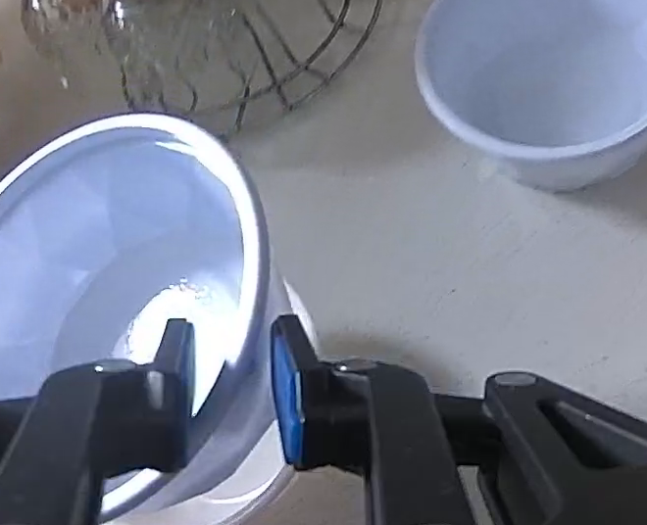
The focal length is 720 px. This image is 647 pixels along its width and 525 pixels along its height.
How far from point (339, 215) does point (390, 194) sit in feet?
0.084

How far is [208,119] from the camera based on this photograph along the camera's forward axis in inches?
15.12

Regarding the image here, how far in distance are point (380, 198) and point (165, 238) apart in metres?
0.161

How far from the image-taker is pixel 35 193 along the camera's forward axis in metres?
0.183

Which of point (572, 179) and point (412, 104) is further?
point (412, 104)

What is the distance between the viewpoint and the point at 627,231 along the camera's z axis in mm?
278

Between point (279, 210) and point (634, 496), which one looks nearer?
point (634, 496)

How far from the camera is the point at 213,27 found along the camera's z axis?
313mm

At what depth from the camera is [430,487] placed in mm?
70

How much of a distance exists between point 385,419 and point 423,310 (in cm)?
21.3

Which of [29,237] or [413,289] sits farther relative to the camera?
[413,289]

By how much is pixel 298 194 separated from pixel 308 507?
0.148m

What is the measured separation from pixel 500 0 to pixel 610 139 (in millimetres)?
106

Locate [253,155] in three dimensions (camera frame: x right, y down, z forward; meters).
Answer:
(-0.036, -0.055, 0.365)

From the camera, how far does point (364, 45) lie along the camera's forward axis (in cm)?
37.0

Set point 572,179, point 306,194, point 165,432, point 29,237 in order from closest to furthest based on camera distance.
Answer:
point 165,432 < point 29,237 < point 572,179 < point 306,194

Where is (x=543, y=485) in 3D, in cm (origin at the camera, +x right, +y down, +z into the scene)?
(2.4, 2.4, 7.2)

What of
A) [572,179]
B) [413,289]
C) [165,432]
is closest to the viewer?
[165,432]

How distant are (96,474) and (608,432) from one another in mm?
60

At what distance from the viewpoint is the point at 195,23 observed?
1.020 ft

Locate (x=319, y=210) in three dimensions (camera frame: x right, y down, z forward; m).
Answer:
(-0.002, -0.025, 0.337)

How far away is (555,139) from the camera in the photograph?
306mm

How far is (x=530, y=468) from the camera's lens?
0.076 m
